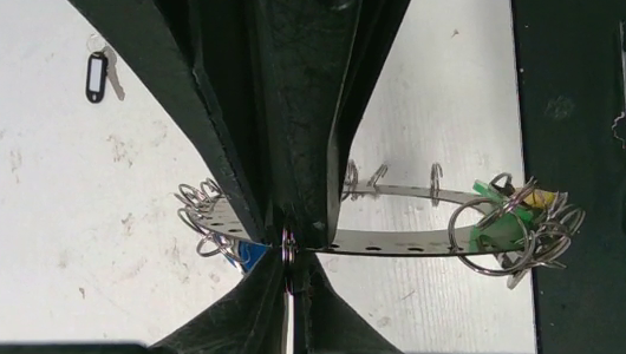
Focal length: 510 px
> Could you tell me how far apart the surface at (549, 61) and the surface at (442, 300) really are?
About 0.182 meters.
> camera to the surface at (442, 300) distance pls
It's about 0.374 meters away.
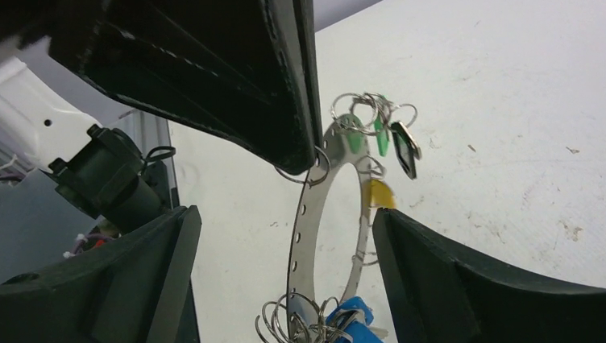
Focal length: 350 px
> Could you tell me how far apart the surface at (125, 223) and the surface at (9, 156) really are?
About 0.381 meters.
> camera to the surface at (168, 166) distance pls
It's about 0.526 meters away.
